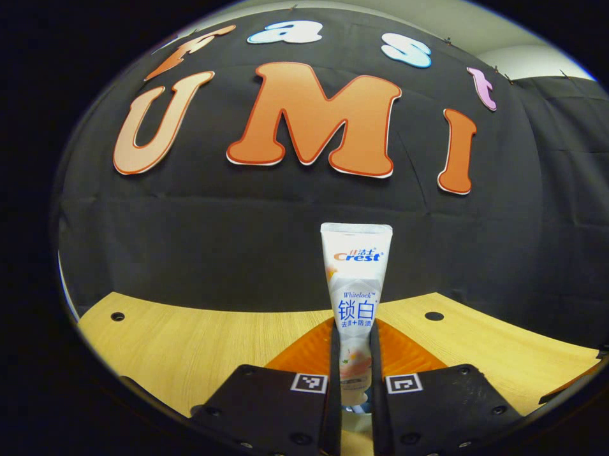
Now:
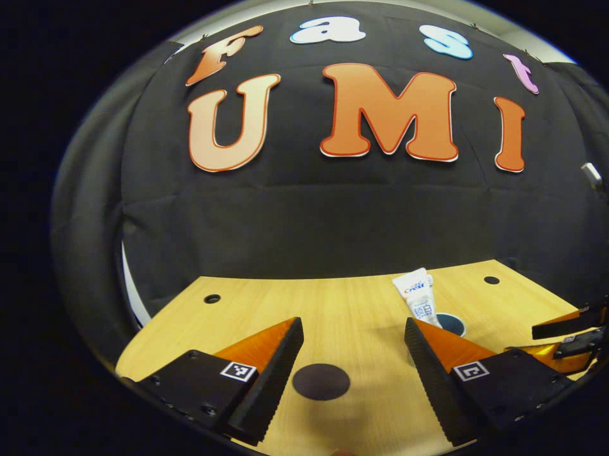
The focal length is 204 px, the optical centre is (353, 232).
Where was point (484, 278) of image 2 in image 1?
[425, 314]
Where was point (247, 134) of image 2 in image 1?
[161, 134]
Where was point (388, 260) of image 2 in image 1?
[301, 295]
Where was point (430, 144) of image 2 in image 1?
[359, 155]
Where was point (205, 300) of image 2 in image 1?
[112, 317]
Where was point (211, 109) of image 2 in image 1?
[145, 106]
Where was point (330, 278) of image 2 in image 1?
[234, 313]
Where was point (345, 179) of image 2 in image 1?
[250, 193]
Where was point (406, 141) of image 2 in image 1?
[329, 150]
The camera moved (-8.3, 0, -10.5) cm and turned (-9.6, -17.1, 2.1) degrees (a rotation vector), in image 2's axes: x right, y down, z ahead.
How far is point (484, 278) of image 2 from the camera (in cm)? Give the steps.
Same point in image 1: (425, 314)
Lens distortion: too large to triangulate
Estimated depth: about 61.2 cm
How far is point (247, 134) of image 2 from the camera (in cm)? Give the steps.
Same point in image 1: (161, 134)
Lens distortion: too large to triangulate
Estimated depth: about 45.0 cm
